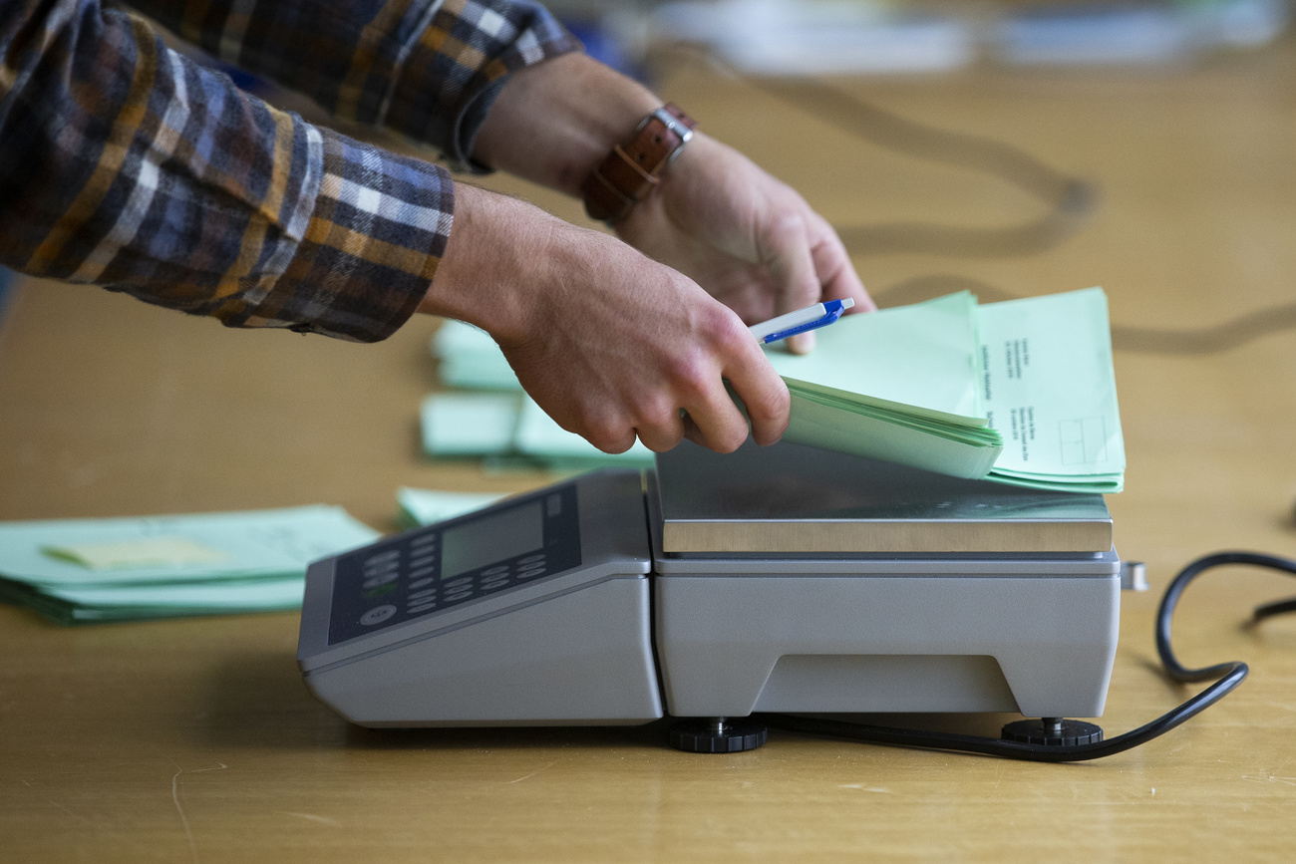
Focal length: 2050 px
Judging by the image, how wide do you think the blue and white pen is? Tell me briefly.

About 10 millimeters, judging by the image.

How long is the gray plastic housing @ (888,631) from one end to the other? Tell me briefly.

Probably 191 millimeters.

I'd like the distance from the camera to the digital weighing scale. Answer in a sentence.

It's 855 millimeters away.

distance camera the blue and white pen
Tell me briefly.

Estimated at 906 millimeters.

